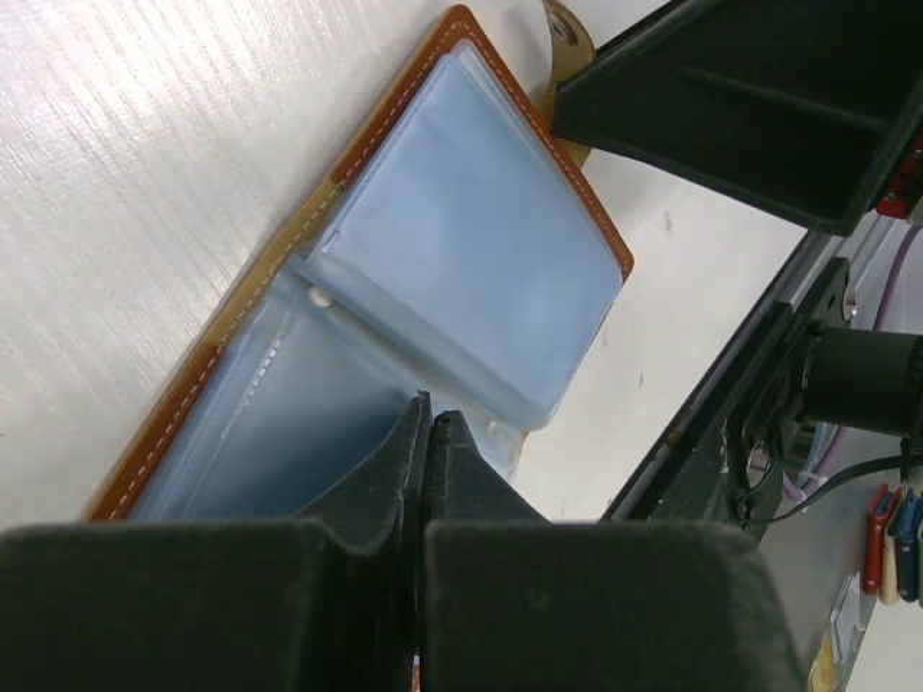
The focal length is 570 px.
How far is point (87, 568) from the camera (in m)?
0.032
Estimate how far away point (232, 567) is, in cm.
3.2
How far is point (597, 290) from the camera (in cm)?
17.0
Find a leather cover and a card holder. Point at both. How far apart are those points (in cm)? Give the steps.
Leather cover: at (880, 515), depth ~ 61.7 cm
Card holder: at (453, 265), depth ~ 13.7 cm
Difference across the image ~ 50.3 cm
Depth difference = 61.7 - 13.7 = 48.0 cm
Distance = sqrt(difference across the image**2 + depth difference**2) = sqrt(50.3**2 + 48.0**2) = 69.5 cm
